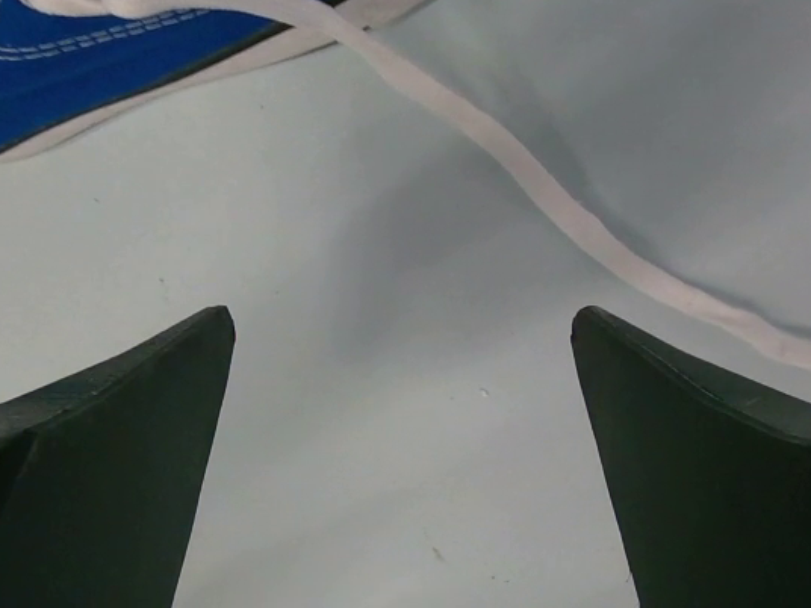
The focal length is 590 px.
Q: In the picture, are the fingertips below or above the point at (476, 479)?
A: above
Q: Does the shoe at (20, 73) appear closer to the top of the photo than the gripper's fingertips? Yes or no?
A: yes
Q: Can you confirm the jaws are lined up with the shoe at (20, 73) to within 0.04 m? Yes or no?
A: no
